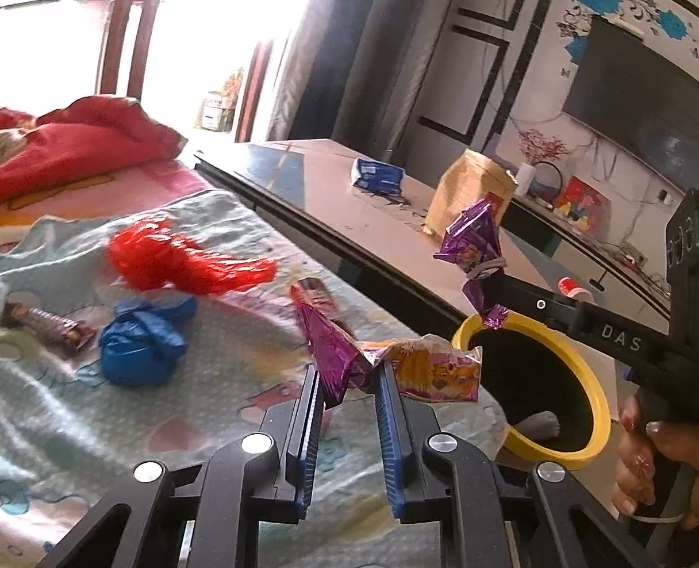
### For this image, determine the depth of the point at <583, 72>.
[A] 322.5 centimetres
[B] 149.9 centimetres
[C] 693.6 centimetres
[B] 149.9 centimetres

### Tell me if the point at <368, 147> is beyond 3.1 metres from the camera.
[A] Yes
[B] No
[B] No

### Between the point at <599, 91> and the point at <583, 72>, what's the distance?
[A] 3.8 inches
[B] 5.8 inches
[B] 5.8 inches

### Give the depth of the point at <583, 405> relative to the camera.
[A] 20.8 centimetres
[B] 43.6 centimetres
[B] 43.6 centimetres

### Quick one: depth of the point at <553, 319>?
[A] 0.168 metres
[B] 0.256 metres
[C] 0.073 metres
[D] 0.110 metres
[A] 0.168 metres

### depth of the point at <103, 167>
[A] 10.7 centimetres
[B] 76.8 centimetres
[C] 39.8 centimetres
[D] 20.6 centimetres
[C] 39.8 centimetres

